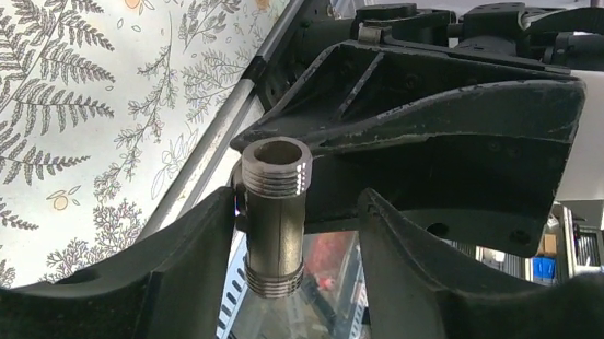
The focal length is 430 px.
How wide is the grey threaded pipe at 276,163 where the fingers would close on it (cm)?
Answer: 1.7 cm
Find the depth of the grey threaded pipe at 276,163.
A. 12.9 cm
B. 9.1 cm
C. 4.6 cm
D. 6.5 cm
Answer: A. 12.9 cm
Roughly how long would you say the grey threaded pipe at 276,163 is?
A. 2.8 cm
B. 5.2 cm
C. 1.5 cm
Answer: B. 5.2 cm
